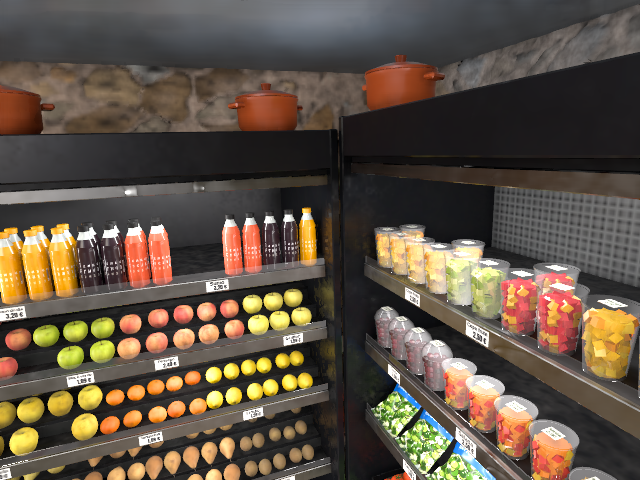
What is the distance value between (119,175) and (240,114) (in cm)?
42.4

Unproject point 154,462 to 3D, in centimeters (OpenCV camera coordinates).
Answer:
(-65.3, 87.8, 163.4)

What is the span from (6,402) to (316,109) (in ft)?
6.153

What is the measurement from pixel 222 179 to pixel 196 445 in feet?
3.815

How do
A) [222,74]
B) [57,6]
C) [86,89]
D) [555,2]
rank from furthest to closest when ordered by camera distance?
1. [222,74]
2. [86,89]
3. [555,2]
4. [57,6]

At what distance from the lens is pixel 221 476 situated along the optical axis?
1635 mm

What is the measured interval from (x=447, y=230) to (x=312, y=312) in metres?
0.629

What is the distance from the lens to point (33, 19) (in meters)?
1.261

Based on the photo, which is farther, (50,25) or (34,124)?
(50,25)

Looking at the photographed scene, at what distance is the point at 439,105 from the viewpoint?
2.908ft

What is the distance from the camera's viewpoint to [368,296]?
5.000 feet

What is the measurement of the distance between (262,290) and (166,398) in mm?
552

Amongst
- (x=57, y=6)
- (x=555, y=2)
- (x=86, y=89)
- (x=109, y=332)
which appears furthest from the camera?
(x=86, y=89)

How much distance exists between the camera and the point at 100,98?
191.4 cm

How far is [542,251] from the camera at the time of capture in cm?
145.0

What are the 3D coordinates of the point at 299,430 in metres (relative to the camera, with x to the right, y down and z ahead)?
(-0.091, 0.844, 1.833)

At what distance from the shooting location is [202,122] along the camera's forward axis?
6.896 ft

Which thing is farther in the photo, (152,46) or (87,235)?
(152,46)

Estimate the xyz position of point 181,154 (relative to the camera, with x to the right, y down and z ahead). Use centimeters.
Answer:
(-41.5, -25.6, 123.9)

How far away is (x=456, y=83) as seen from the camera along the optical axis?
2112 millimetres

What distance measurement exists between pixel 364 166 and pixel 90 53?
126.3cm

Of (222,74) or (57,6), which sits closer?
(57,6)

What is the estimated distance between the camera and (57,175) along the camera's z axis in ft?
3.739
